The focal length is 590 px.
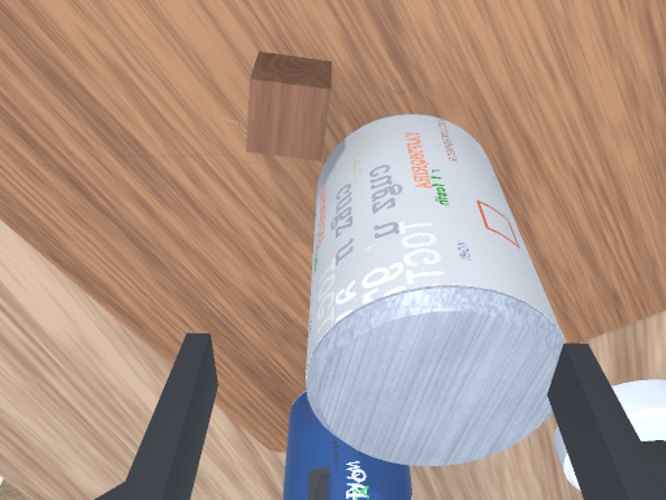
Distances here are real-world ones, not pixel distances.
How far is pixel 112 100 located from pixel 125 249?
0.07 m

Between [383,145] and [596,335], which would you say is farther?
[596,335]

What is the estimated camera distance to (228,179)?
24.8 cm

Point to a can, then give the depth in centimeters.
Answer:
(424, 300), 14.4 centimeters

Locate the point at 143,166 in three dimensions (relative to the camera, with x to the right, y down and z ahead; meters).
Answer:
(-0.079, -0.035, 0.244)

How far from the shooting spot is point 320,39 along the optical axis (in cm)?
21.2

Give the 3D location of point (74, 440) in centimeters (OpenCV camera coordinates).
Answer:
(-16.1, 11.9, 36.4)

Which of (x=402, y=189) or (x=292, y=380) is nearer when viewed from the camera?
(x=402, y=189)

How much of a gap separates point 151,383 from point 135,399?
0.71 inches

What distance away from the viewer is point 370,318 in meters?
0.15

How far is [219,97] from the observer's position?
0.740ft

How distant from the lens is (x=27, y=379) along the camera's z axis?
1.081 feet

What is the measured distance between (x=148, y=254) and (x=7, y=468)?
21.9cm

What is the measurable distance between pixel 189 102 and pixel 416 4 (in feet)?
0.30

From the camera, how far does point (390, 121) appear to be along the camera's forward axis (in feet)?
0.72

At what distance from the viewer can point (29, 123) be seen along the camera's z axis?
0.765 feet

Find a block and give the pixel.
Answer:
[288, 106]

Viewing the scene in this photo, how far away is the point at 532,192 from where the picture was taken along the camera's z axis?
250 millimetres

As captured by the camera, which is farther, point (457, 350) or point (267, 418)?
point (267, 418)
